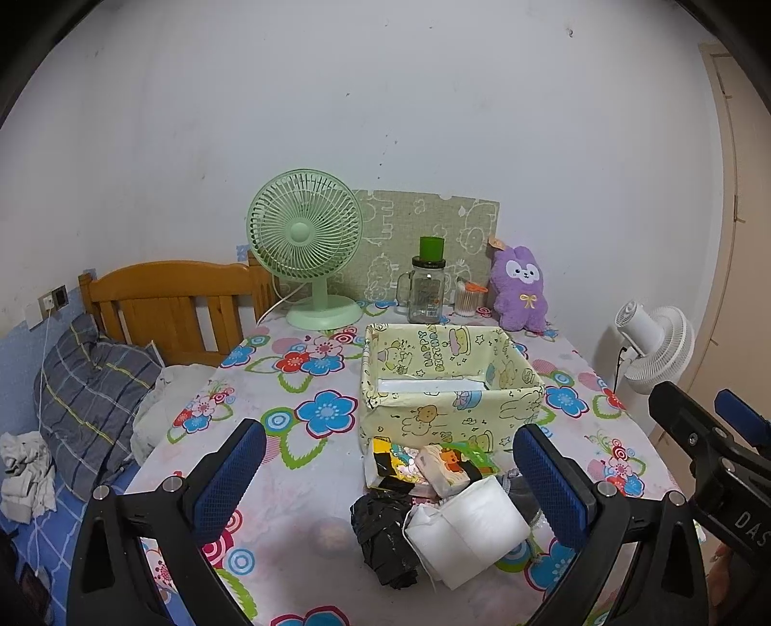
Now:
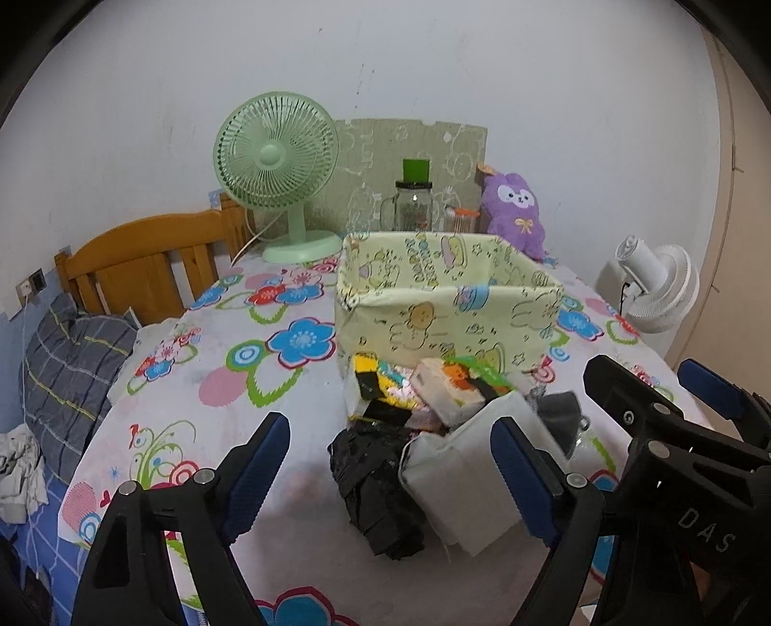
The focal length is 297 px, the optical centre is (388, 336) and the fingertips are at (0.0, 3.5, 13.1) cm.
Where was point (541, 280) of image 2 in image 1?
[529, 378]
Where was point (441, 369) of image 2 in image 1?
[439, 455]
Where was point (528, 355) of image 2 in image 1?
[513, 438]
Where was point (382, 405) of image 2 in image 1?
[393, 480]
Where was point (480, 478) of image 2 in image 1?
[461, 536]
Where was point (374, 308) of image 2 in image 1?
[391, 408]
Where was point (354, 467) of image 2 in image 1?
[371, 524]
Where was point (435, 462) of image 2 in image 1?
[428, 525]
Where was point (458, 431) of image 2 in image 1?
[447, 504]
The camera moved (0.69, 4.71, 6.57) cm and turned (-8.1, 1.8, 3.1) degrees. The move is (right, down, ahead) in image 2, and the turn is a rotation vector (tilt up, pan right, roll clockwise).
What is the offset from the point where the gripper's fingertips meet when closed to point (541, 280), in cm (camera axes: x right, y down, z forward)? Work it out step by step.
In image 1: (529, 378)
Lens distortion: too large to triangulate
Depth by eye ~ 25.4 cm
Right of the camera ~ 14.7 cm
Down from the camera ~ -5.3 cm
From the fingertips = (right, down, depth) - fingertips = (14.7, -5.3, 25.4) - (0.0, 3.5, 13.1) = (14.7, -8.8, 12.3) cm
Between the fingers? no
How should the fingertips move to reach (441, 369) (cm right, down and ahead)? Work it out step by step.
In image 1: (439, 455)
Lens distortion: too large to triangulate
Depth by eye ~ 20.8 cm
Right of the camera = (x - centre x) * depth / focal length = (441 - 388) * 20.8 / 297 = 3.7 cm
Down from the camera = (y - centre y) * depth / focal length = (369 - 336) * 20.8 / 297 = 2.3 cm
From the fingertips = (right, down, depth) - fingertips = (3.7, 2.3, 20.8) - (0.0, 3.5, 13.1) = (3.7, -1.2, 7.7) cm
Between the fingers? no
